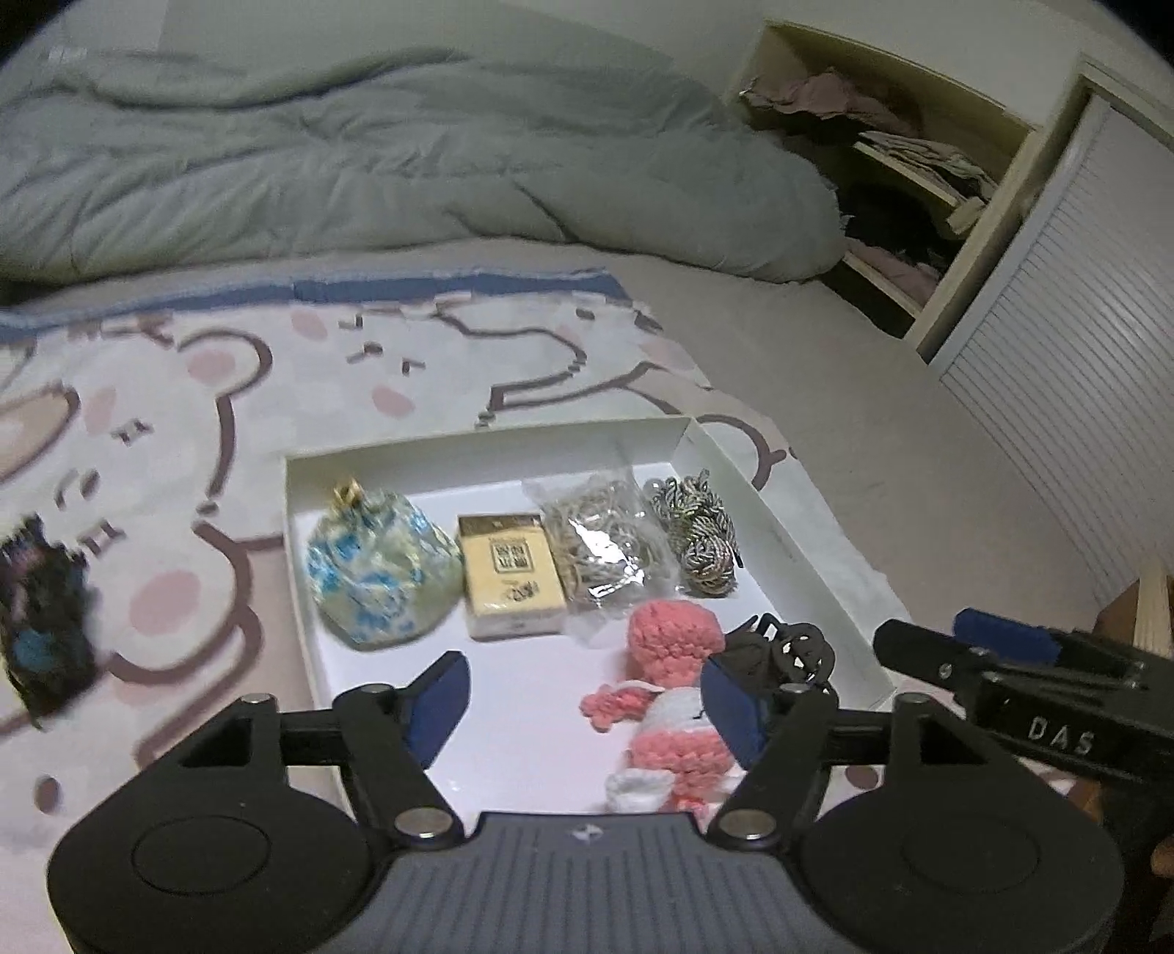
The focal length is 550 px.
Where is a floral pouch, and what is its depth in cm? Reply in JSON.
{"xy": [378, 577], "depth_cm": 28.0}
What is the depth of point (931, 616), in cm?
47.4
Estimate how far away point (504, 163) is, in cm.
65.7
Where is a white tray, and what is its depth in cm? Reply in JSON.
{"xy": [784, 544], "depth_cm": 38.4}
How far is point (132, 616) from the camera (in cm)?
23.3
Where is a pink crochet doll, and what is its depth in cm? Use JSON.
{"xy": [672, 698], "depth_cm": 27.1}
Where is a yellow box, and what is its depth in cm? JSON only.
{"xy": [511, 584], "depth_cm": 30.6}
